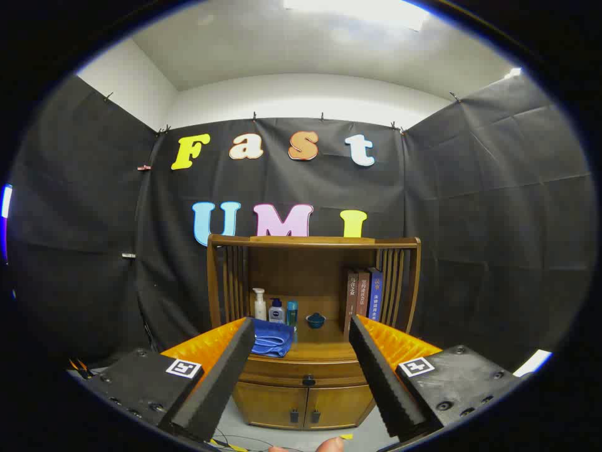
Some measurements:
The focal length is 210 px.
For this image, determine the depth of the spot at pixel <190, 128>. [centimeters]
Maybe 131.6 cm.
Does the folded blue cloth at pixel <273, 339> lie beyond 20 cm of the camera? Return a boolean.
true
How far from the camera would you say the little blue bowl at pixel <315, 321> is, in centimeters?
The camera is 67.4 cm from the little blue bowl at pixel <315, 321>.
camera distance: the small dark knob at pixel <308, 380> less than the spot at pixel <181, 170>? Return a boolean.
true
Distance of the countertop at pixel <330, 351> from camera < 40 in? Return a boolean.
true
